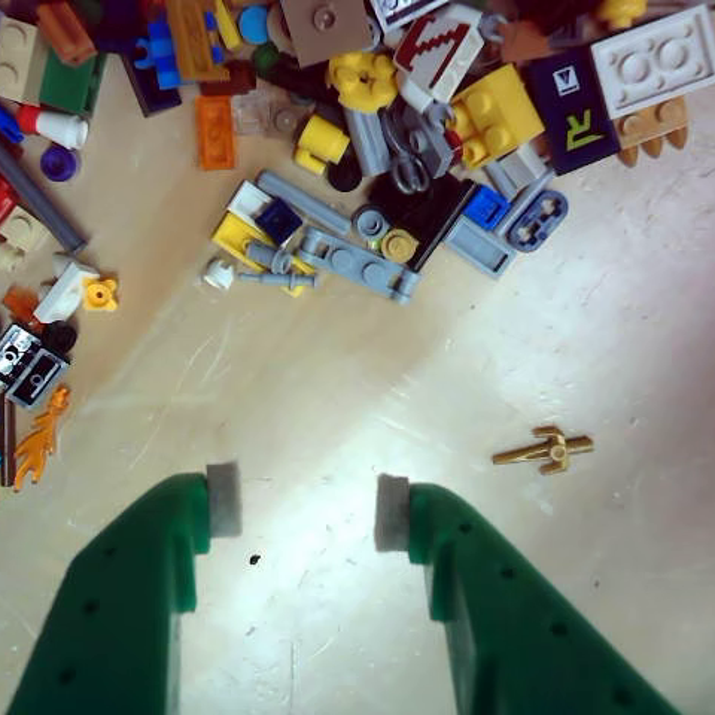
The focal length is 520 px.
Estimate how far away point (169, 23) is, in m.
0.111
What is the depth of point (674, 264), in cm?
12.2
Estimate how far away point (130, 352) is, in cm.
14.3
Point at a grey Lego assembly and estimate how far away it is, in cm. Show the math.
Position in the image: (331, 253)
Edge pixels: (303, 242), (412, 288)
Apparent size = √((412 − 303)² + (288 − 242)²) = 118 px
Actual size ≈ 3.0 cm
Depth = focal length × actual size / apparent size = 520 × 3.0 / 118 = 13.2 cm
